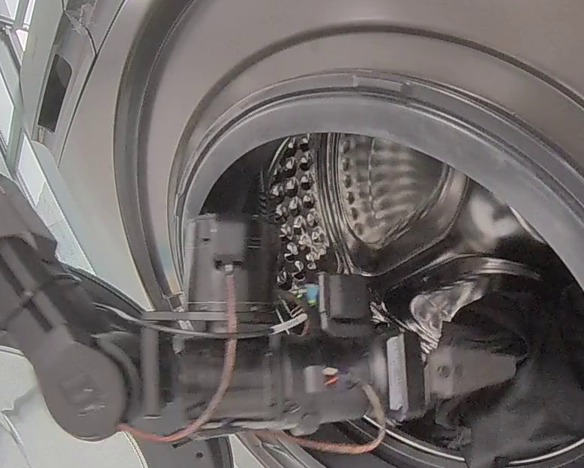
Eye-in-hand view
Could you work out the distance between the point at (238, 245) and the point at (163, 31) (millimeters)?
122 mm
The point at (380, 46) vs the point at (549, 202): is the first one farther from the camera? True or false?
true
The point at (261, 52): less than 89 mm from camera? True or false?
false
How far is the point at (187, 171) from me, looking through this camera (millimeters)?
246 mm
